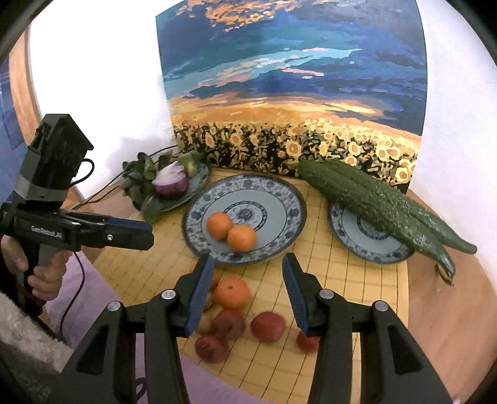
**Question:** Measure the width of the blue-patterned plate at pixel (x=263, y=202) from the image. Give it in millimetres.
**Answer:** 171 mm.

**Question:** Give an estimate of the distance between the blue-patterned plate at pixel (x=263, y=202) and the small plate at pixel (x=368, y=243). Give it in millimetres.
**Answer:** 164 mm.

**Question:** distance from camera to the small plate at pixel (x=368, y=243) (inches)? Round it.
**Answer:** 8 in.

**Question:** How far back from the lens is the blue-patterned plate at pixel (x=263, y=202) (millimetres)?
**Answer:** 290 mm.

